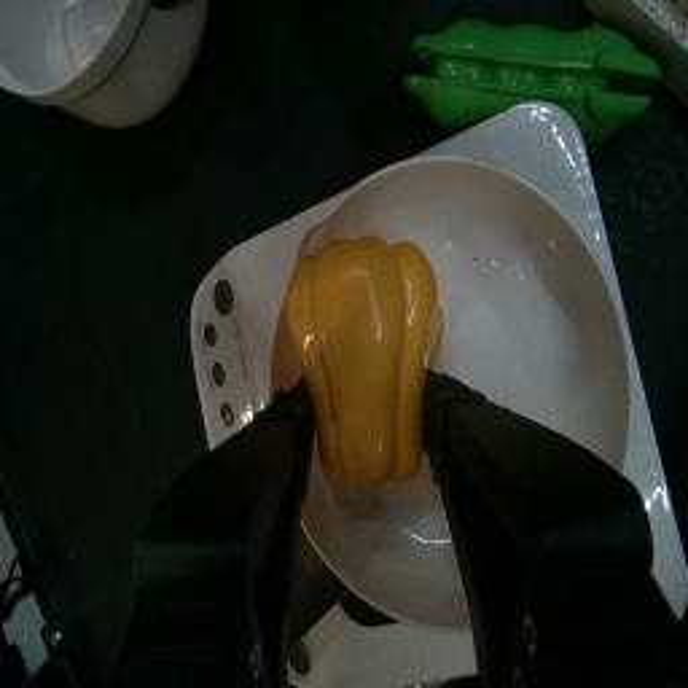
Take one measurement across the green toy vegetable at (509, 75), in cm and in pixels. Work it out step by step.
Real size ~ 7.8 cm
Edge pixels: (432, 68), (646, 88)
Size in the image = sqrt((646 - 432)**2 + (88 - 68)**2) = 215 px
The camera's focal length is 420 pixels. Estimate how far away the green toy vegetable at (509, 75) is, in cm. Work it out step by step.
Depth = focal length * real size / size in the image = 420 * 7.8 / 215 = 15.2 cm
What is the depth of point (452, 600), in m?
0.138
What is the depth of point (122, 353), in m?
0.243
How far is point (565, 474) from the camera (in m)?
0.079
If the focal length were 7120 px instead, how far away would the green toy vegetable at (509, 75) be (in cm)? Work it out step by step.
Depth = focal length * real size / size in the image = 7120 * 7.8 / 215 = 258.3 cm
